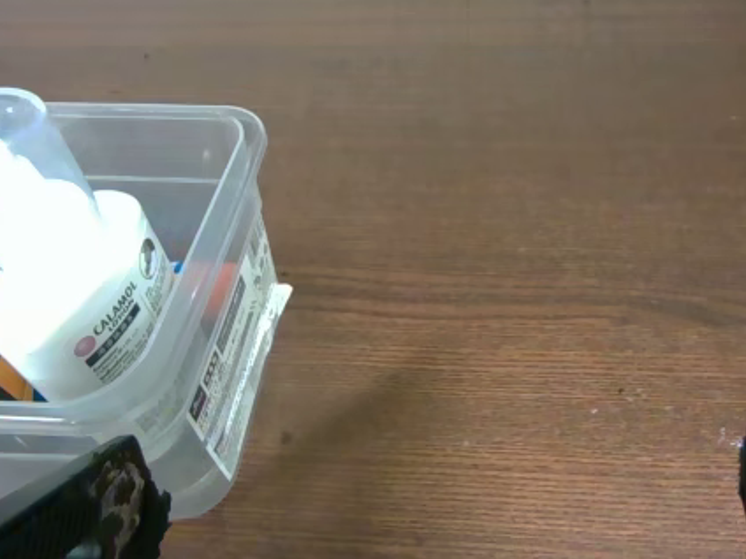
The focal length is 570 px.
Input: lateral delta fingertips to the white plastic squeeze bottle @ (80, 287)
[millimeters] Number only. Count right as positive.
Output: -95
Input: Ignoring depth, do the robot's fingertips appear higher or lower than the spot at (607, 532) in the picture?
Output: higher
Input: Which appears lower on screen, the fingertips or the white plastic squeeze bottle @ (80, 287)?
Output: the fingertips
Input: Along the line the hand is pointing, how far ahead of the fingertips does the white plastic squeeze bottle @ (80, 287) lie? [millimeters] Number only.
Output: 67
